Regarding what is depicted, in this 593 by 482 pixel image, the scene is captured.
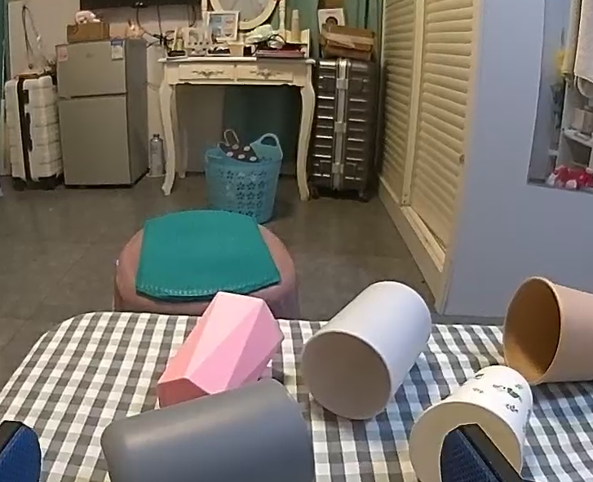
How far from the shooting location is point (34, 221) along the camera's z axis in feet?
6.896

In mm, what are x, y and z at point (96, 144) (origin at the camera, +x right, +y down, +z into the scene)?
(-1052, -532, 2505)

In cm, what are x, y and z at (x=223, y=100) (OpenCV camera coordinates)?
(-38.5, -76.7, 264.2)

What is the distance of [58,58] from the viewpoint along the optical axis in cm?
232.1

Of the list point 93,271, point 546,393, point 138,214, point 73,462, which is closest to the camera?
point 73,462

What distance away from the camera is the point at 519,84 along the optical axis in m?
1.251

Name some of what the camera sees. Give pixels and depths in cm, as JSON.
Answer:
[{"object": "grey cup", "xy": [209, 470], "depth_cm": 22.2}, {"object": "tan cup", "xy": [568, 332], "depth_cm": 33.5}, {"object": "plain white cup", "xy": [368, 352], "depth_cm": 31.7}, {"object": "pink faceted cup", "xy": [221, 352], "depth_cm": 32.2}, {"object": "green cushion", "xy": [209, 263], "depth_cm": 67.2}]

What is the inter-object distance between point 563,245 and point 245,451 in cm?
147.9

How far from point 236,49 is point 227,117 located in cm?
42.2

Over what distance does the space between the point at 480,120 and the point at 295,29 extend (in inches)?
60.72

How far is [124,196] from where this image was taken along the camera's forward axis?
2470mm

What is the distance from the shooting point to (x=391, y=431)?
1.077ft

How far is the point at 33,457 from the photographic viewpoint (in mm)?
94

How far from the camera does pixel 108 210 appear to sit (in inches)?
89.96

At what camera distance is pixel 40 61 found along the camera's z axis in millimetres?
2670

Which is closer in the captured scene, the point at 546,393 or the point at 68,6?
the point at 546,393

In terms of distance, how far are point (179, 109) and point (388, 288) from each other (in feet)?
8.154

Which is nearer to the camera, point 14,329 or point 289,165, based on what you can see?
point 14,329
